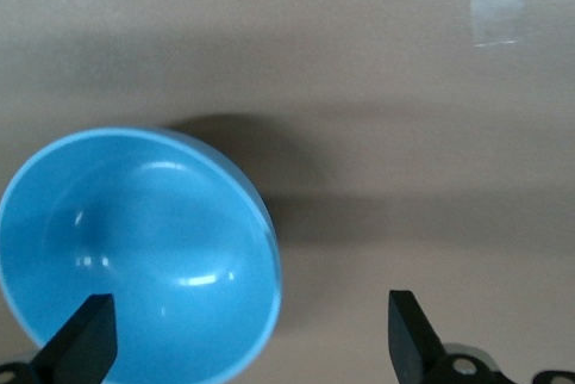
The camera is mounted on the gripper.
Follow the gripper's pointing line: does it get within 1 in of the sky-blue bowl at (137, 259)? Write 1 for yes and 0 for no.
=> 0
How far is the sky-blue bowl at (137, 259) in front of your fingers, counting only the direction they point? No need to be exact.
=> 9 cm.
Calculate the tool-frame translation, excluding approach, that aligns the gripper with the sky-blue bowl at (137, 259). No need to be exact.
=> 7 cm left; 2 cm down.
